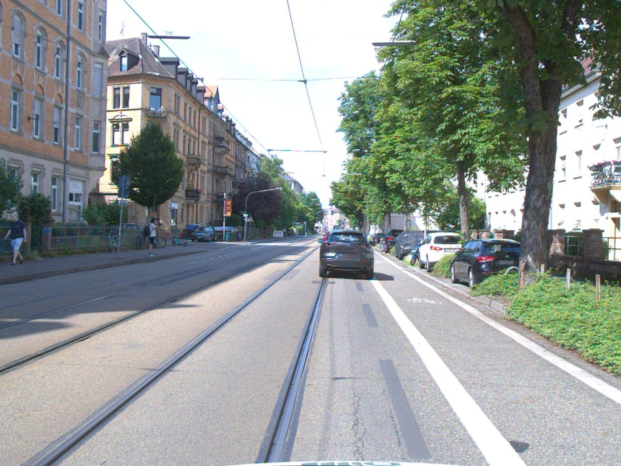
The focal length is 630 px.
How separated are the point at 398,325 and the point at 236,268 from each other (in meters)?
14.0

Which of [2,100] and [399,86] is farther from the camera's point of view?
[2,100]

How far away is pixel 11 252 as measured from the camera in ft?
73.0

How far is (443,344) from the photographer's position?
861 cm

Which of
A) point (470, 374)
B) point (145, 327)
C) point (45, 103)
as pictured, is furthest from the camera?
point (45, 103)

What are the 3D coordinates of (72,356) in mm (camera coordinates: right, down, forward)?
(-2713, 1341, 7186)

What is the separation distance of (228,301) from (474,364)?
6632 millimetres

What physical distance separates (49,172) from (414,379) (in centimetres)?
3588

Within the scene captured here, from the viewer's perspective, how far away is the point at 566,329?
949 centimetres

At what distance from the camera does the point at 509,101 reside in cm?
1394

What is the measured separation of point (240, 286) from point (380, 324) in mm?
6682

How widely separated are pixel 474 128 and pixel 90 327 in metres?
15.5

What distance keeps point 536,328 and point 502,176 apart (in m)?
11.3

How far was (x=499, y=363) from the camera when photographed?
762cm

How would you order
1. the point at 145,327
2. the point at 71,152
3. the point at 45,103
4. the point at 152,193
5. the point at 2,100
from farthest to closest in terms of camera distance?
the point at 152,193, the point at 71,152, the point at 45,103, the point at 2,100, the point at 145,327

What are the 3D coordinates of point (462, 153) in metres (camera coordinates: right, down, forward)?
(5.38, -2.69, 22.14)

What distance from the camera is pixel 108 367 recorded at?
21.9ft

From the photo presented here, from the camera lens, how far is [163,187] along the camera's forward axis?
1891 inches

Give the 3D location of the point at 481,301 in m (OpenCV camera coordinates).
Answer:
(4.01, 1.54, 14.72)

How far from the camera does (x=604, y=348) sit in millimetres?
7958

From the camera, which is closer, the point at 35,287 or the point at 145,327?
the point at 145,327

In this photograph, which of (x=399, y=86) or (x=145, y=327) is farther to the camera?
(x=399, y=86)

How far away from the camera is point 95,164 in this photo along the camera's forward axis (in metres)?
43.8
